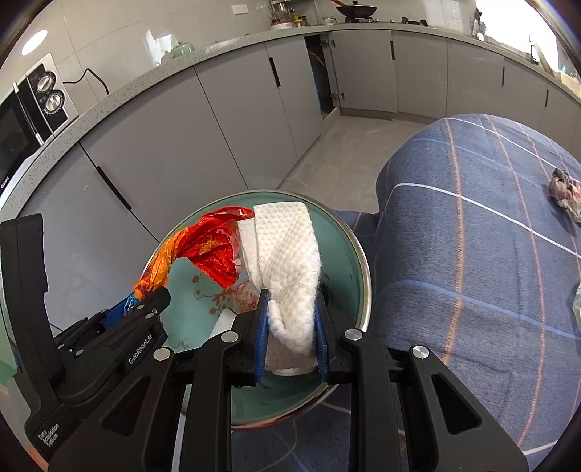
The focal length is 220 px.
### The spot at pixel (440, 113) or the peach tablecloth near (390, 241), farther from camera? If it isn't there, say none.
none

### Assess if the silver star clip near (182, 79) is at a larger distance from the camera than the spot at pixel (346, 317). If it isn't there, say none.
none

